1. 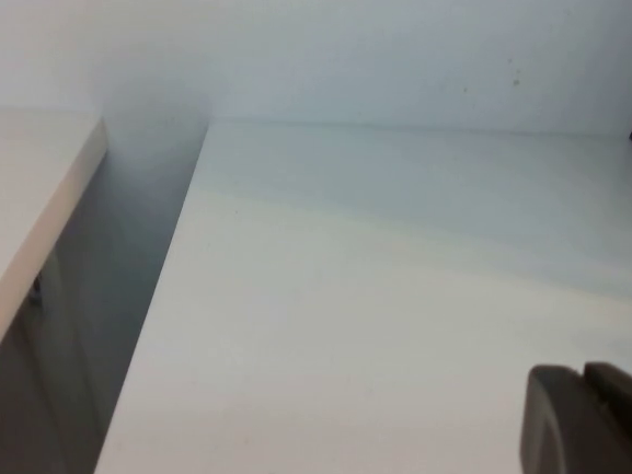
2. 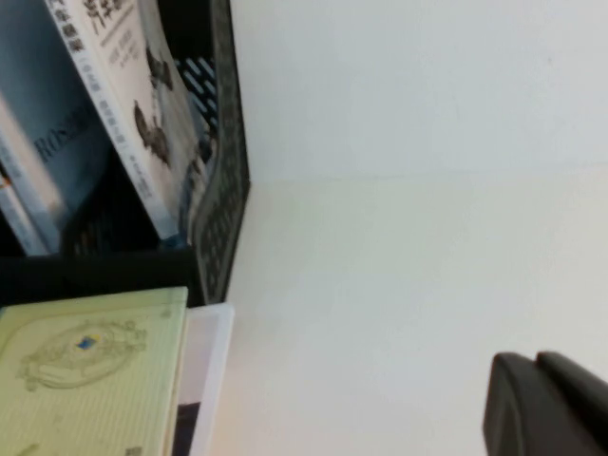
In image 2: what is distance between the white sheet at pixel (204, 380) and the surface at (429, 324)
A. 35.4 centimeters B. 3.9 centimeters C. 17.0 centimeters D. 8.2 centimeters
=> C
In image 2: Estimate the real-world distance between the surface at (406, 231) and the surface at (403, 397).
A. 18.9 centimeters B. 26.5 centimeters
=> A
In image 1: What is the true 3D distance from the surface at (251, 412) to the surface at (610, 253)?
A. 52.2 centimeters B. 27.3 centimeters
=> B
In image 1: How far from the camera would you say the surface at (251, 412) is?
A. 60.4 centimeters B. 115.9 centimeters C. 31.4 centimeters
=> C
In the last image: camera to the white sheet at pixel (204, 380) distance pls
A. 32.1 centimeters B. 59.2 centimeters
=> A
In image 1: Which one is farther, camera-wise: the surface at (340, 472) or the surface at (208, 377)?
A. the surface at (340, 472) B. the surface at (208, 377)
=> B
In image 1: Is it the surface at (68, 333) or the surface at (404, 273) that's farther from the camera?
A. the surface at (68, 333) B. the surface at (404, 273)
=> A
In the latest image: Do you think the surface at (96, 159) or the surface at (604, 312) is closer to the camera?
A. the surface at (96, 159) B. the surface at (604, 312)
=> B
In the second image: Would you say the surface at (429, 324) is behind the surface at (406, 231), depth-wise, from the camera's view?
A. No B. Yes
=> A
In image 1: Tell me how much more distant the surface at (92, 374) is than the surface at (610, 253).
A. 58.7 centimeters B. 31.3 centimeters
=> B
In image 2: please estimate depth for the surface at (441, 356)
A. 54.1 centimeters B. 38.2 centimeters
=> B
